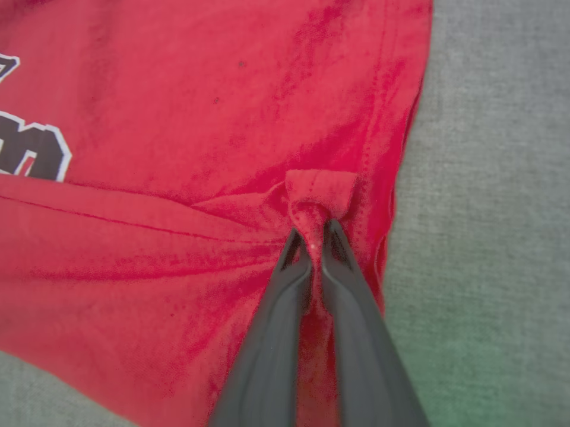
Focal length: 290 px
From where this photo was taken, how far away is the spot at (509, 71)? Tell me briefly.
The spot at (509, 71) is at a depth of 10 centimetres.
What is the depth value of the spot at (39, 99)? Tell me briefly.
The depth of the spot at (39, 99) is 16 centimetres.
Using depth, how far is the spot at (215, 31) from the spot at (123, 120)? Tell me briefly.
distance from the spot at (215, 31) to the spot at (123, 120) is roughly 6 centimetres
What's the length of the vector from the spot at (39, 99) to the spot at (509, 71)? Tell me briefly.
distance from the spot at (39, 99) to the spot at (509, 71) is roughly 22 centimetres
